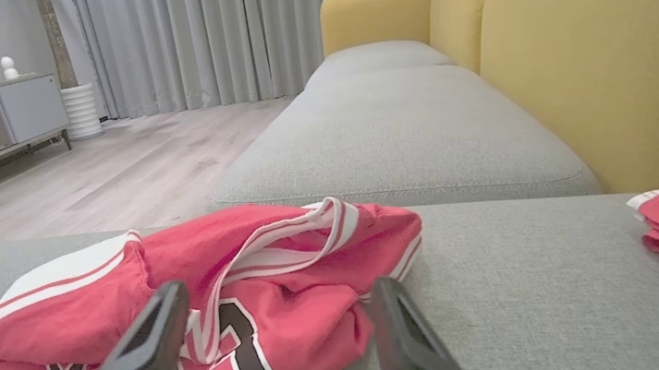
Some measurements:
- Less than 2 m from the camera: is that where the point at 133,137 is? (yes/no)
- No
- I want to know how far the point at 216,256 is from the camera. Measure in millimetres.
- 248 mm
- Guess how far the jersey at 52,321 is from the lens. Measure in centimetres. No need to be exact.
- 21 cm
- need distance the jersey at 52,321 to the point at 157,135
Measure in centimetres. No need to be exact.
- 299 cm
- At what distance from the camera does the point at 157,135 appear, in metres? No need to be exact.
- 3.00 m
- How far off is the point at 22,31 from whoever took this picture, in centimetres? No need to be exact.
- 306 cm
